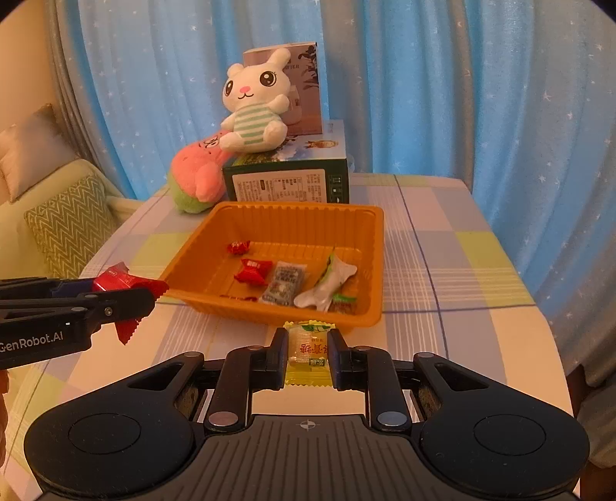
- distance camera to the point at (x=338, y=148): 437 millimetres
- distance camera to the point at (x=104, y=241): 1040 millimetres
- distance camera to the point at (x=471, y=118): 480 millimetres
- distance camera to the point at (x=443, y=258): 410 millimetres
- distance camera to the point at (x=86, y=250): 957 millimetres
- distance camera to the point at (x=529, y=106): 445 millimetres
